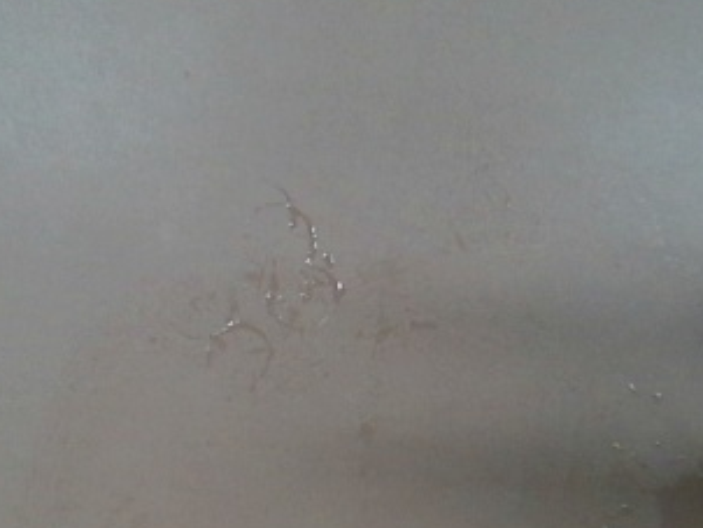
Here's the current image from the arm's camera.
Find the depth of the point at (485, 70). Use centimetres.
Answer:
approx. 58.7 centimetres
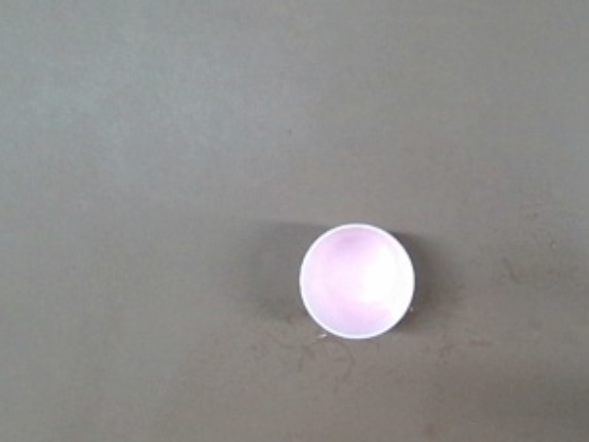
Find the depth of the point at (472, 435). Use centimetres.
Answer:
approx. 58.1 centimetres
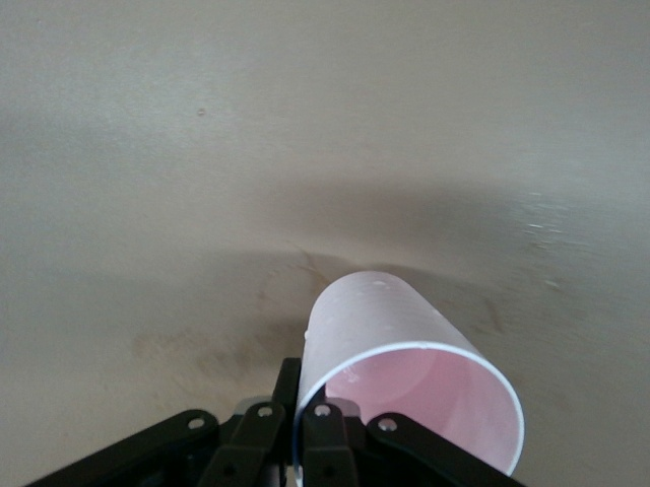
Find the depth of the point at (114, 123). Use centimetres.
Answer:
approx. 20.0 centimetres
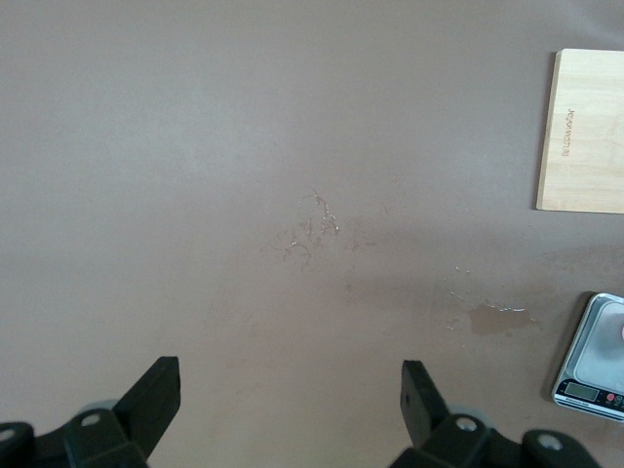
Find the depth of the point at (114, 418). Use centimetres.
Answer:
approx. 10.7 centimetres
